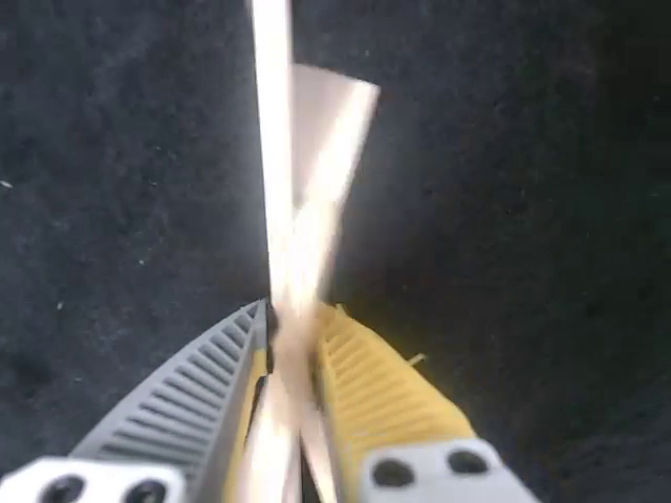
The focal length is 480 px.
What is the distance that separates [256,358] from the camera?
0.112 meters

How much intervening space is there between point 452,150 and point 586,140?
0.107 feet

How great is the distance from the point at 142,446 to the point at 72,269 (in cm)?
5.2

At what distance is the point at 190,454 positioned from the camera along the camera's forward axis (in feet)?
0.261

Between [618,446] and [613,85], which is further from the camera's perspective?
[618,446]

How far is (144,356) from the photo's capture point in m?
0.125

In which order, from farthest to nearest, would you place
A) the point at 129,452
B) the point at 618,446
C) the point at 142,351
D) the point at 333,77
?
the point at 618,446 > the point at 142,351 > the point at 333,77 > the point at 129,452

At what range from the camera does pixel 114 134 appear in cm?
10.1

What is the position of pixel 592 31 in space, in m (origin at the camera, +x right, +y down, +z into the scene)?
(0.058, -0.046, 0.103)

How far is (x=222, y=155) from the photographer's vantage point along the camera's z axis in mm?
104

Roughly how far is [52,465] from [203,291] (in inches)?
2.09

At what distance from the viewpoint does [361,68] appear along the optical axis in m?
0.100

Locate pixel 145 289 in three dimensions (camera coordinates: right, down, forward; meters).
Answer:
(-0.044, 0.011, 0.117)

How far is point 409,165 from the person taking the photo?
110mm

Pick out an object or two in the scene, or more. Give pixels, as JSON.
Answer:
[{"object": "sticks", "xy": [278, 158]}]

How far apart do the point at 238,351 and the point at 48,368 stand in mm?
56

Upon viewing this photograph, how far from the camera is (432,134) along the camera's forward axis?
108 millimetres

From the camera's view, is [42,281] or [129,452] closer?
[129,452]
